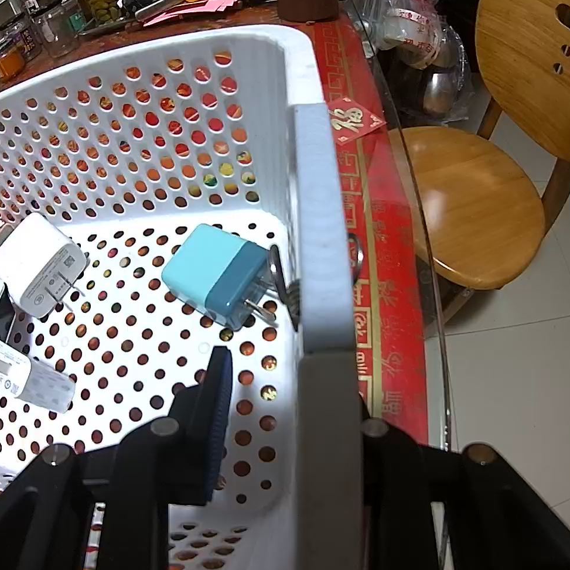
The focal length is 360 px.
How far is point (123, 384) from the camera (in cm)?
19.5
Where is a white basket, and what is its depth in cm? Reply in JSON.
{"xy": [104, 144], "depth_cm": 19.5}
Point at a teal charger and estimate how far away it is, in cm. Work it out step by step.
Position in the image: (218, 271)
Edge pixels: (176, 253), (262, 296)
Span in pixels = √((262 − 176)² + (296 − 253)²) = 96 px
True span ≈ 5.3 cm
Depth = focal length × true span ÷ span in pixels = 360 × 5.3 ÷ 96 = 19.9 cm
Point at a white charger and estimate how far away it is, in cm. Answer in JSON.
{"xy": [39, 263], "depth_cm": 19.7}
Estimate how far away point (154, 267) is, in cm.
22.7
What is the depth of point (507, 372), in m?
0.841
